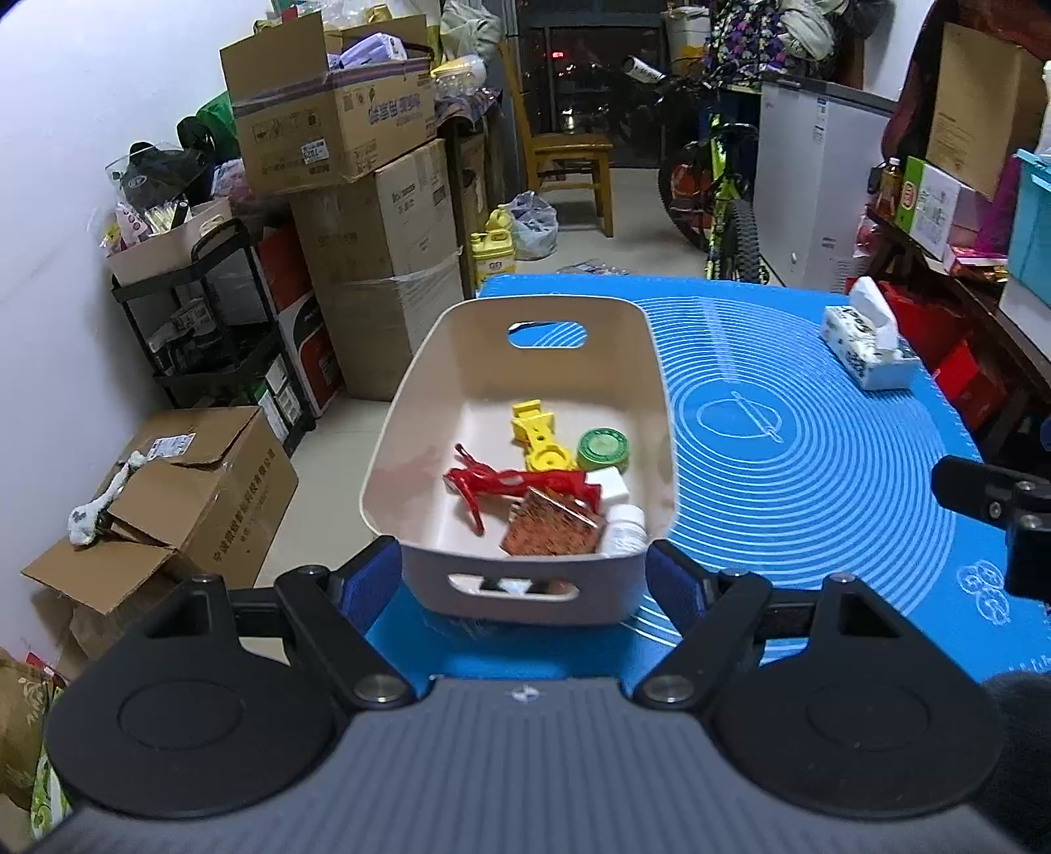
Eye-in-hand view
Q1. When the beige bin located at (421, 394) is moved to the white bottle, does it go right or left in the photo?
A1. Right.

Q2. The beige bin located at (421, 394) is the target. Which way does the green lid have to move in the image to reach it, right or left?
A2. Left.

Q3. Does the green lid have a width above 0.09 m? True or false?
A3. False.

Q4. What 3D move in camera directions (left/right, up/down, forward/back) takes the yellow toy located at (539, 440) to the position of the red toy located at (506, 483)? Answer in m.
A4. Left 0.028 m; down 0.033 m; back 0.069 m.

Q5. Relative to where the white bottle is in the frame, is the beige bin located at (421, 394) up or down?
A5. Up.

